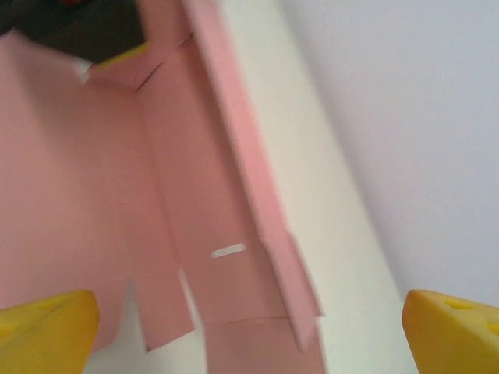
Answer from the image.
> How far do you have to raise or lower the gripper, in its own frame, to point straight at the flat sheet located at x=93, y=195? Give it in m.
down by 0.03
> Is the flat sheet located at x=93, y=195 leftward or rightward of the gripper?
left
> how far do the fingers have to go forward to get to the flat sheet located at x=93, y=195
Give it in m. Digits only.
0.12
